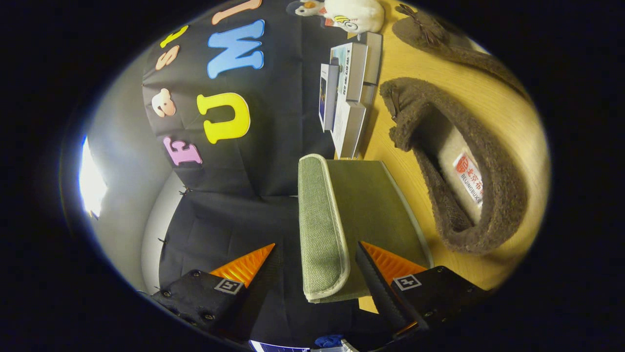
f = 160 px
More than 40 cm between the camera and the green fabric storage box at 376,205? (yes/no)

No

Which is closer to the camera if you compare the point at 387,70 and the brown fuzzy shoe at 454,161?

The brown fuzzy shoe at 454,161

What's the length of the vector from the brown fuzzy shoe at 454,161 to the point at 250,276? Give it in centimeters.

Approximately 21.4 cm

